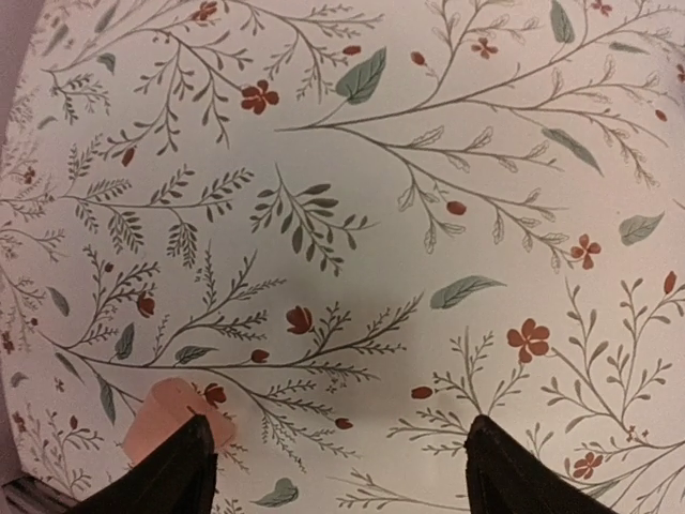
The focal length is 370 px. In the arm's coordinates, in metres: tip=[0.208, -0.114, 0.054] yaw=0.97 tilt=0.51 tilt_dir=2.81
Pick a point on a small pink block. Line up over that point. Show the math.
Small pink block: pixel (172, 402)
Going straight down, the gripper lands at: (360, 383)
Offset right in the picture: about -0.081 m
Offset up in the picture: about -0.012 m
Picture right, in the arm's axes = (cos(yaw), sin(yaw)) = (cos(0.97), sin(0.97)) = (0.565, 0.825)
Picture up, in the arm's axes = (-sin(yaw), cos(yaw)) = (-0.825, 0.565)
Move = offset right * picture right + offset up * picture up = -0.081 * (0.565, 0.825) + (-0.012) * (-0.825, 0.565) = (-0.036, -0.074) m
Goal = tip + move = (0.208, -0.114) + (-0.036, -0.074) = (0.172, -0.188) m
Length of the move = sqrt((-0.036)^2 + (-0.074)^2) = 0.082 m
Lined up already (within 0.02 m)? 0.082 >= 0.02, so no
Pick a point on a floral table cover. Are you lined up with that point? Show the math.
Floral table cover: pixel (381, 220)
Going straight down, the gripper lands at: (360, 383)
Offset right in the picture: about 0.009 m
Offset up in the picture: about 0.068 m
Picture right, in the arm's axes = (cos(yaw), sin(yaw)) = (cos(0.97), sin(0.97)) = (0.565, 0.825)
Picture up, in the arm's axes = (-sin(yaw), cos(yaw)) = (-0.825, 0.565)
Move = offset right * picture right + offset up * picture up = 0.009 * (0.565, 0.825) + 0.068 * (-0.825, 0.565) = (-0.051, 0.046) m
Goal = tip + move = (0.208, -0.114) + (-0.051, 0.046) = (0.157, -0.068) m
Length of the move = sqrt((-0.051)^2 + 0.046^2) = 0.069 m
Lined up (within 0.02 m)? 0.069 >= 0.02, so no
